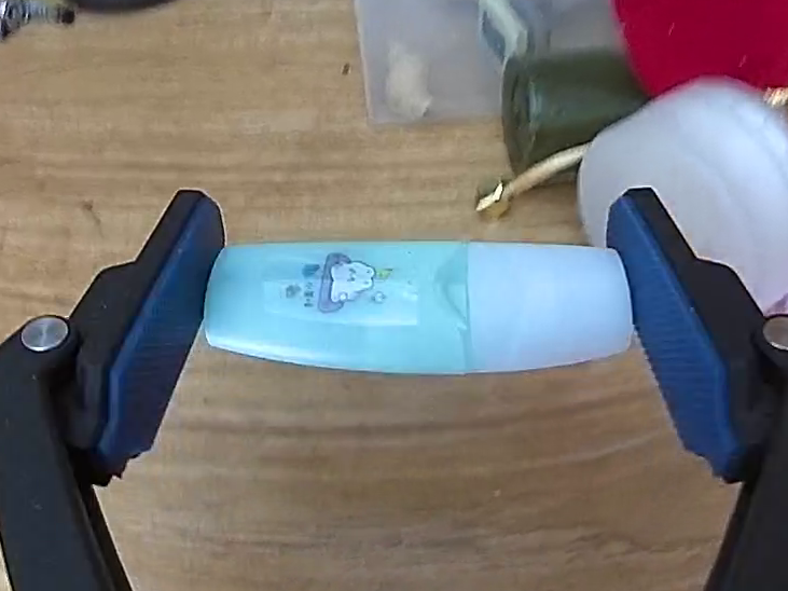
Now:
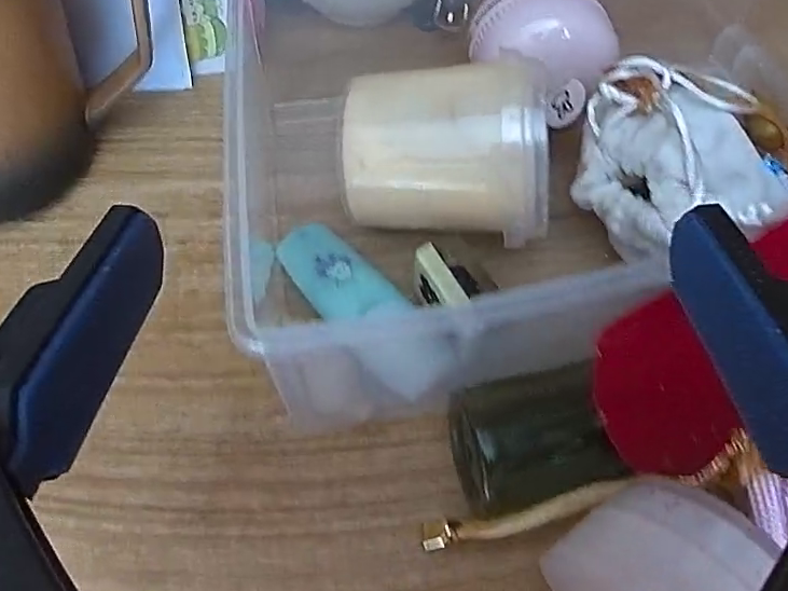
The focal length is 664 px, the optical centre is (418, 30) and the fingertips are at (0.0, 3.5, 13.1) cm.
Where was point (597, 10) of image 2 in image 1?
out of view
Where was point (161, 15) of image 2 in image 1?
out of view
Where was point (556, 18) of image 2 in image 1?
out of view
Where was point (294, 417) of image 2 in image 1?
[371, 111]
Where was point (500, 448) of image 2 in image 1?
[547, 99]
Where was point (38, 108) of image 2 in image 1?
out of view
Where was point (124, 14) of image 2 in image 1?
out of view
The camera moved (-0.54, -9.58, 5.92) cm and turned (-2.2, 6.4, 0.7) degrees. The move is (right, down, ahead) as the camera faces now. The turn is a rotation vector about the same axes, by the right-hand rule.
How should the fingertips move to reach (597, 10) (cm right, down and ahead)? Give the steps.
Match in image 1: out of view, so can't triangulate
Depth by eye ≈ 26.2 cm
Right of the camera ≈ 7.3 cm
Down from the camera ≈ -0.8 cm
From the fingertips = (right, down, depth) - fingertips = (7.3, -0.8, 26.2) - (0.0, 3.5, 13.1) = (7.3, -4.3, 13.1) cm
If I closed now, would that point be between the fingertips? no
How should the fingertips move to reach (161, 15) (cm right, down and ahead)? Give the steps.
Match in image 1: out of view, so can't triangulate
Depth by eye ≈ 27.3 cm
Right of the camera ≈ -11.2 cm
Down from the camera ≈ -0.6 cm
From the fingertips = (right, down, depth) - fingertips = (-11.2, -0.6, 27.3) - (0.0, 3.5, 13.1) = (-11.2, -4.1, 14.2) cm
If I closed now, would that point be between the fingertips? no
